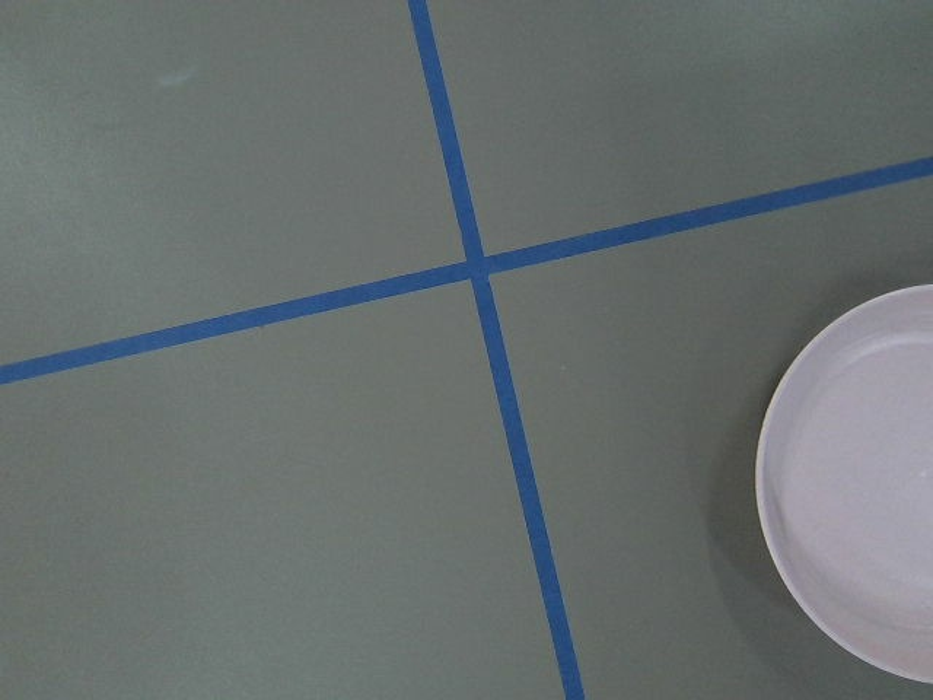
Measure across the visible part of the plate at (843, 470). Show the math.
True size ~ 16.6 cm
Opposite edges: (844, 315), (844, 646)
Size in the image = 646 - 315 = 331 px
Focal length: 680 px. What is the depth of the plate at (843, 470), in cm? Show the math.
Depth = focal length * true size / size in the image = 680 * 16.6 / 331 = 34.1 cm
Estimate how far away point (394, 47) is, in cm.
38.5
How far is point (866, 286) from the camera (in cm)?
37.2
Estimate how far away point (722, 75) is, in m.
0.38
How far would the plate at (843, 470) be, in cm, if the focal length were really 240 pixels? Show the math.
Depth = focal length * true size / size in the image = 240 * 16.6 / 331 = 12.0 cm
